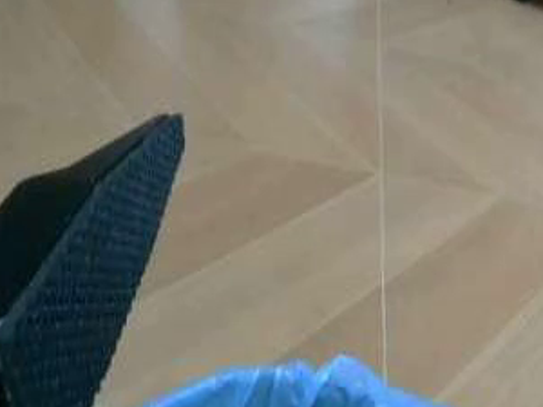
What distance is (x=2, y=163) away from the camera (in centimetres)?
89.5

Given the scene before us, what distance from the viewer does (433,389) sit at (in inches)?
26.82

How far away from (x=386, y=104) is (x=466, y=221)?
281mm

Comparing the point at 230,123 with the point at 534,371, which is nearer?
the point at 534,371

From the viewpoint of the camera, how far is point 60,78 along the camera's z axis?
1.050 m

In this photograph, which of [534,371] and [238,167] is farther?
[238,167]

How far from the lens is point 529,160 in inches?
39.93

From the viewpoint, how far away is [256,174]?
92.3 cm

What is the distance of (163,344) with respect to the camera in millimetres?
705

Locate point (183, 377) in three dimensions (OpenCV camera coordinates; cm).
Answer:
(-9.1, 13.9, 67.6)

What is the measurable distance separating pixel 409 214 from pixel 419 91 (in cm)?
31.6

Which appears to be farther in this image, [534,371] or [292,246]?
[292,246]

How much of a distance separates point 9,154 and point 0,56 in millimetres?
237

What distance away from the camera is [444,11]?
1.423 metres

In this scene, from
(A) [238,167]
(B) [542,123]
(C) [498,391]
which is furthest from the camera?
(B) [542,123]

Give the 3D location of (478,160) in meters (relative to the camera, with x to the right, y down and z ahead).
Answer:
(0.366, -0.056, 0.999)

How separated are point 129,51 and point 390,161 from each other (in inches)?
20.21

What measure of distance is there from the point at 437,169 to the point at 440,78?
270mm

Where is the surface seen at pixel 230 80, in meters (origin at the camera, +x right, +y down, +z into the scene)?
(-0.072, -0.171, 1.097)

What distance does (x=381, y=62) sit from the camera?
47.54 inches

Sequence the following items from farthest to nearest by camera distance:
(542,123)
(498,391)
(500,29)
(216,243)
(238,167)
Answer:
(500,29) → (542,123) → (238,167) → (216,243) → (498,391)

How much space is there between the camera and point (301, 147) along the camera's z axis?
97.7 cm

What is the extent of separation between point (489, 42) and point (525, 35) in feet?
0.412
